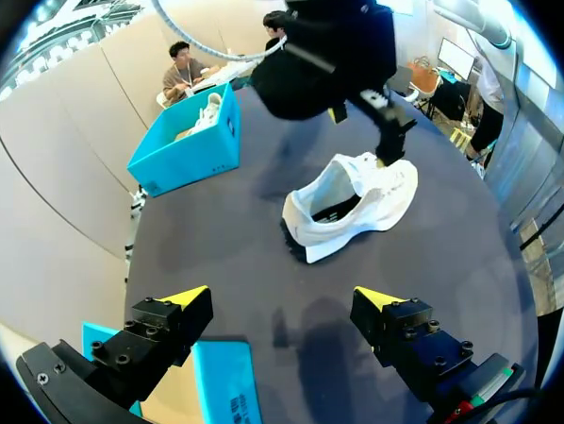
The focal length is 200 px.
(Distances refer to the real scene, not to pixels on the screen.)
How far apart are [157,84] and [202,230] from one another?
242.9 centimetres

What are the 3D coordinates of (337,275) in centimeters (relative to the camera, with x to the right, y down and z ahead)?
(9.0, 10.3, 30.6)

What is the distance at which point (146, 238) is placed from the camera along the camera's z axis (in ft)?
1.454

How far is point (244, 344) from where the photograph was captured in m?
0.263

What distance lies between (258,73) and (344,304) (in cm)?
31.4

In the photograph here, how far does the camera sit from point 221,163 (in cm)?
48.7

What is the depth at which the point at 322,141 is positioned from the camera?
502 mm

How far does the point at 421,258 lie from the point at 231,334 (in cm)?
35.2

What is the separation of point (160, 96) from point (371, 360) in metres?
2.670

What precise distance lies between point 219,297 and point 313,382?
218mm

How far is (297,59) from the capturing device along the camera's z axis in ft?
0.372

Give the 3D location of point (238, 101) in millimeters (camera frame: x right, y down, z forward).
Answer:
(-198, -499, 789)

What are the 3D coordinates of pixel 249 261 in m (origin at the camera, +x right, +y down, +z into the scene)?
(-0.059, 0.089, 0.353)

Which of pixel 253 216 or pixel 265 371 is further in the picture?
pixel 253 216

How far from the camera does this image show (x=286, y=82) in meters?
0.113

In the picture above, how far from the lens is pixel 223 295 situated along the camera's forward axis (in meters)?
0.325

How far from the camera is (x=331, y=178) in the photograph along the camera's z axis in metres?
0.313

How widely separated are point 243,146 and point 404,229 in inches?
18.53

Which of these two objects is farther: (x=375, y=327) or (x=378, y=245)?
(x=378, y=245)

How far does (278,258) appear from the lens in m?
0.345

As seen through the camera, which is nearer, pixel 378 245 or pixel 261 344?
pixel 261 344

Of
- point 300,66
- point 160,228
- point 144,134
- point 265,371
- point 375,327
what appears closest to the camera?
point 375,327

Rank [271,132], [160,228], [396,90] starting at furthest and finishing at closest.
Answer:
1. [396,90]
2. [271,132]
3. [160,228]
